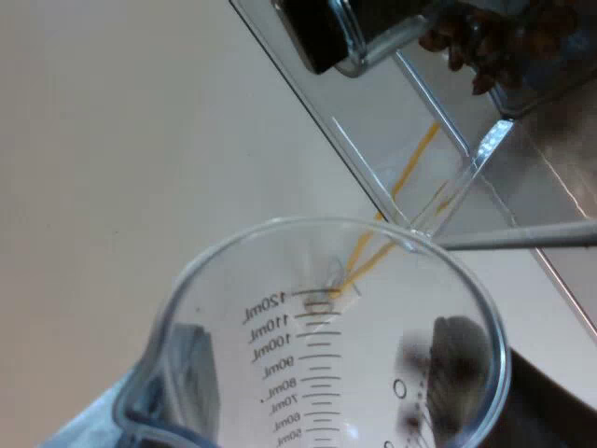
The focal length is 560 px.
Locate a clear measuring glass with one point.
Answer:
(326, 308)

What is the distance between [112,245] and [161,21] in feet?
1.03

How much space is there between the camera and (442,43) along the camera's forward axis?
0.15 m

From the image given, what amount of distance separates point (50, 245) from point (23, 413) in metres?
0.20

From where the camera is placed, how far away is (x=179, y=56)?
0.78 m

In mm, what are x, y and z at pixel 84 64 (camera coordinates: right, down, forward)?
(-288, -226, 742)

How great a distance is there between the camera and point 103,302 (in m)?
0.72

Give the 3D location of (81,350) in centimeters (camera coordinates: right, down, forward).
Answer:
(-27.9, 14.0, 70.8)

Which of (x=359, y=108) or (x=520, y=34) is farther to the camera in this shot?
(x=359, y=108)

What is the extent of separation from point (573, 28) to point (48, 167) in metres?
0.71

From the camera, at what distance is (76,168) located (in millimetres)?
728

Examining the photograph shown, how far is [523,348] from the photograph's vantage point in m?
0.87

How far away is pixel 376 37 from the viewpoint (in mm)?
133

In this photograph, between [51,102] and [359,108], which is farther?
[359,108]

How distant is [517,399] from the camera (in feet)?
0.27

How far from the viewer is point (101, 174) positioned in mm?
734

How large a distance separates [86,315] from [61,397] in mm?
102

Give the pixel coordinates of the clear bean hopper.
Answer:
(410,159)
